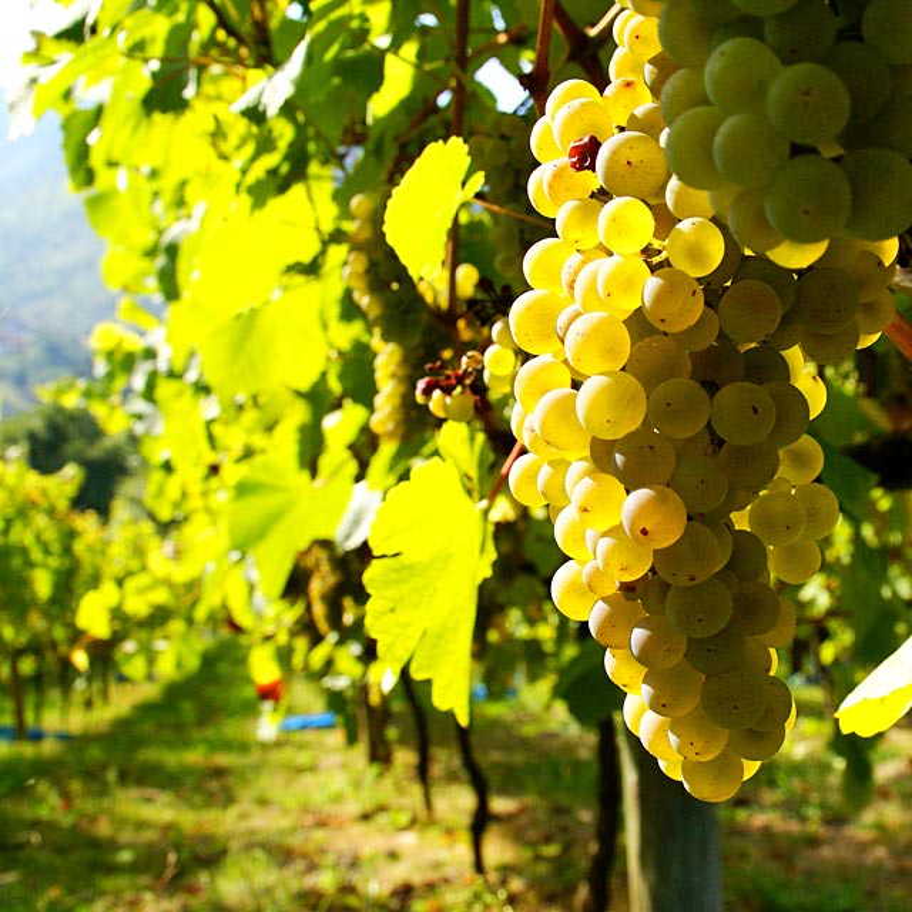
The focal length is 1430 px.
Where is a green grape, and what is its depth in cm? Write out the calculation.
Location: (808, 200)
Opposite edges: (767, 252), (840, 167)
Size in pixels = sqrt((840 - 767)^2 + (252 - 167)^2) = 112 px
True size ≈ 1.8 cm
Depth = focal length * true size / size in pixels = 1430 * 1.8 / 112 = 23.0 cm
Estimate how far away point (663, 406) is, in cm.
25.7
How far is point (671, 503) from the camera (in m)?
0.26
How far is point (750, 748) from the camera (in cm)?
26.1
